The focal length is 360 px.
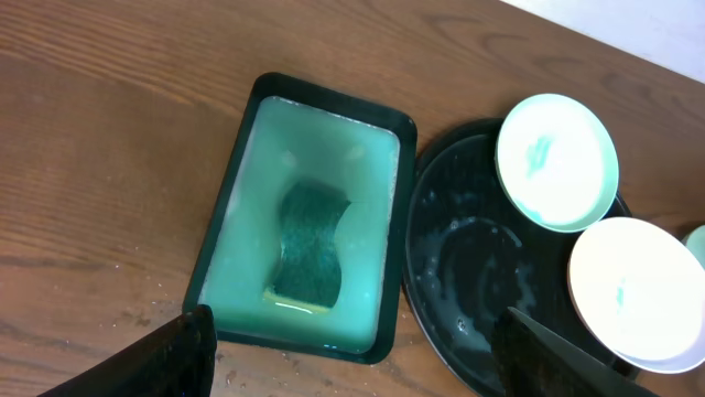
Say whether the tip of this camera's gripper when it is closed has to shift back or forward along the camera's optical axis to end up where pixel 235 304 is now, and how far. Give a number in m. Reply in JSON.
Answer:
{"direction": "forward", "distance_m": 0.235}

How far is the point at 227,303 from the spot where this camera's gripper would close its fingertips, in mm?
268

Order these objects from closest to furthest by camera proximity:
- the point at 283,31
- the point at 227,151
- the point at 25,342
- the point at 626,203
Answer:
the point at 25,342
the point at 227,151
the point at 283,31
the point at 626,203

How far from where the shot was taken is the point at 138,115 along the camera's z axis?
365 mm

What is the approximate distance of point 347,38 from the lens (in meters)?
0.472

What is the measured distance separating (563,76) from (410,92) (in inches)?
11.20

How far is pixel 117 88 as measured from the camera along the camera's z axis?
36.8 centimetres

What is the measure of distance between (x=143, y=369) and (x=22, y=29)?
466mm

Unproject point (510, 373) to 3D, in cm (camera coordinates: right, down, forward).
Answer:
(3.8, 4.3, 8.7)

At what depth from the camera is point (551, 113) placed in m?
0.487

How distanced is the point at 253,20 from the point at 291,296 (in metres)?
0.335

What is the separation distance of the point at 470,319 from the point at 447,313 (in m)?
0.029

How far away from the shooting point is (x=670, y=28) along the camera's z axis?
59.1cm

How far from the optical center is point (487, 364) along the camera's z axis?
0.384 m

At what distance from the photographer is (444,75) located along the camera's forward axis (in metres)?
0.500

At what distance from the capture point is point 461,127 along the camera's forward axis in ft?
1.525

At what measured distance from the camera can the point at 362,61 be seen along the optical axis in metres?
0.468

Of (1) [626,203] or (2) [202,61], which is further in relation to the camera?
(1) [626,203]

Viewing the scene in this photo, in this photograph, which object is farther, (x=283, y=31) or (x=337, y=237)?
(x=283, y=31)

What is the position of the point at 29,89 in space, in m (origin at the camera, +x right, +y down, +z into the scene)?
(-0.316, -0.106, 0.344)

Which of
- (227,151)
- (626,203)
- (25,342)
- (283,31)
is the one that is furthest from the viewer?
(626,203)

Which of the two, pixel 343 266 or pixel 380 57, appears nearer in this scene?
pixel 343 266

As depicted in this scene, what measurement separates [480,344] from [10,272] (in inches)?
17.53

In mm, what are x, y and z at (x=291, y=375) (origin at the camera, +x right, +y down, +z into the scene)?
(-59, 164, 331)

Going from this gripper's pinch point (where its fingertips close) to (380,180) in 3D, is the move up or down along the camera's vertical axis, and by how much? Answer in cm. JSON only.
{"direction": "up", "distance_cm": 5.5}

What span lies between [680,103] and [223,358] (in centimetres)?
83.4

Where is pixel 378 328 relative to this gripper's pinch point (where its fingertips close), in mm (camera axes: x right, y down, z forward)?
(24, 95, 261)
